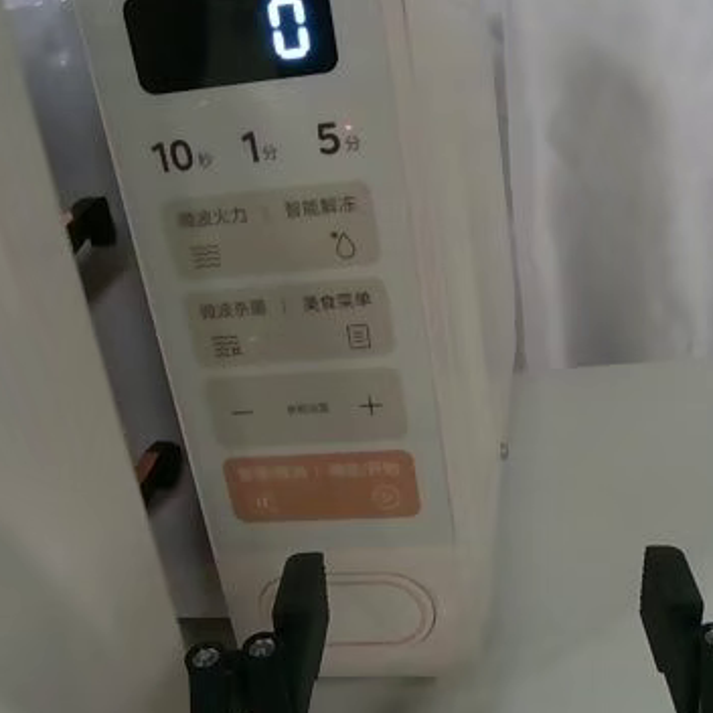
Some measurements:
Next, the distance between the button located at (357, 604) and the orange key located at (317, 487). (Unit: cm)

Approximately 4.4 centimeters

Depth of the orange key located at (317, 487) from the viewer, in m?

Approximately 0.238 meters

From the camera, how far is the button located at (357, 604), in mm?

Approximately 252 millimeters

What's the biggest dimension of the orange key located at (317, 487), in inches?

Approximately 2.3 inches

